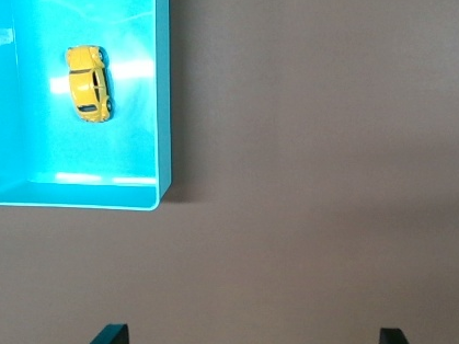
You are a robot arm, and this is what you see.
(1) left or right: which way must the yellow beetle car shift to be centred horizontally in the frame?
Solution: right
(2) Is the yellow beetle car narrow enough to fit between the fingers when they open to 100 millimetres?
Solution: yes
